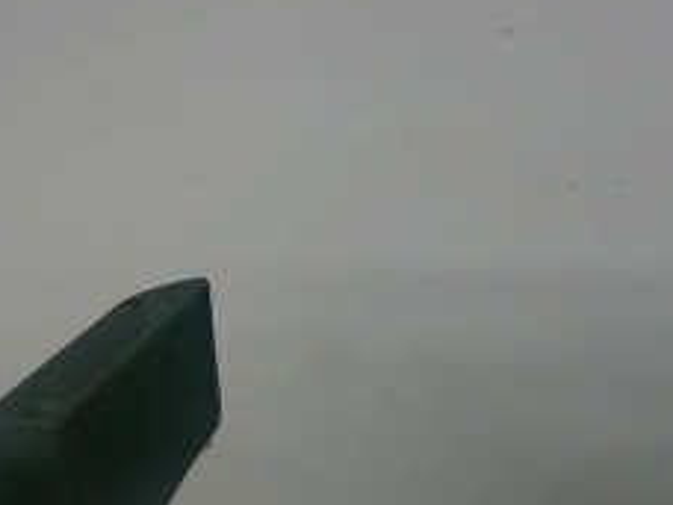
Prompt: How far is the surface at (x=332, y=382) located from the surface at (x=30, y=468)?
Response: The distance separating the surface at (x=332, y=382) and the surface at (x=30, y=468) is roughly 3.9 inches.

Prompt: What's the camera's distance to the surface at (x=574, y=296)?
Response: The camera sees the surface at (x=574, y=296) at a depth of 6.0 inches.

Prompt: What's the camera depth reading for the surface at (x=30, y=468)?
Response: Measured from the camera, the surface at (x=30, y=468) is 2.5 inches away.

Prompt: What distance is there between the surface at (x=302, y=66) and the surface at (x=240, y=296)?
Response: Going straight from the surface at (x=302, y=66) to the surface at (x=240, y=296) covers 3.6 inches.

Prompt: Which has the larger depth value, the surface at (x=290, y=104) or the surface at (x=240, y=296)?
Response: Between the surface at (x=290, y=104) and the surface at (x=240, y=296), the one lying at greater depth is the surface at (x=290, y=104).

